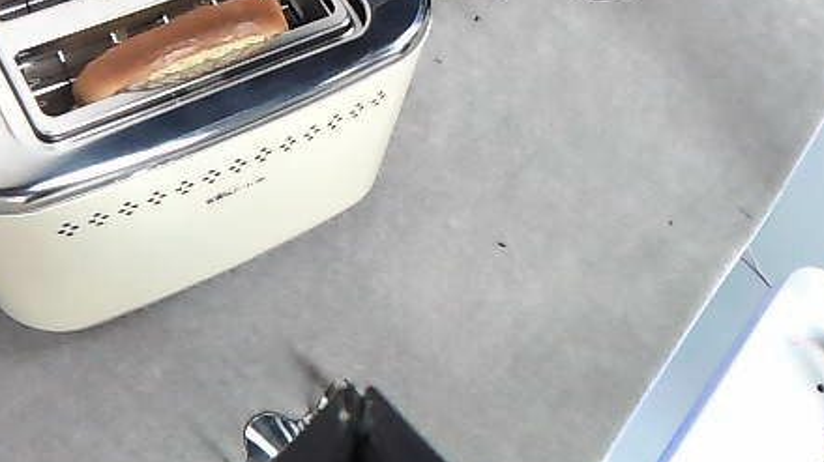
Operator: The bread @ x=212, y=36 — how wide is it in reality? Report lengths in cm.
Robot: approx. 2.3 centimetres
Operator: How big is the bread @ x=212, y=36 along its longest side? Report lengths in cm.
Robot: approx. 9.9 centimetres
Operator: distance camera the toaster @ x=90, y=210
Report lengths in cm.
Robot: approx. 35.9 centimetres
